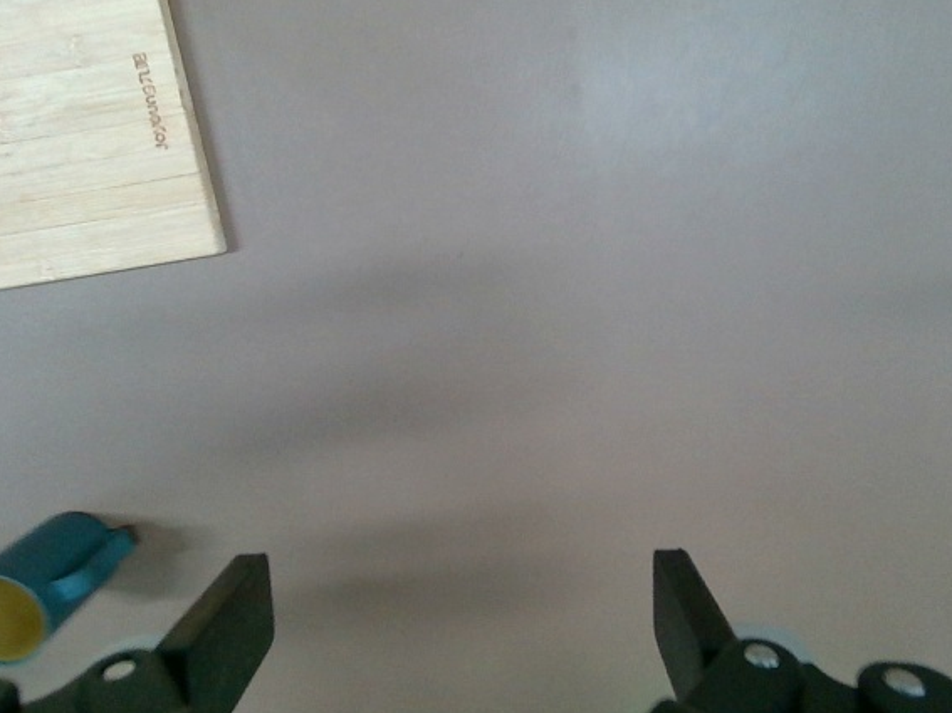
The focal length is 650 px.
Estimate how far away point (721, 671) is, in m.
0.102
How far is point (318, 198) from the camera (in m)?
0.512
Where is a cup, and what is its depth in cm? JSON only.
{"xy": [34, 589], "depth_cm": 48.7}
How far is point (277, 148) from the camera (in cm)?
50.4
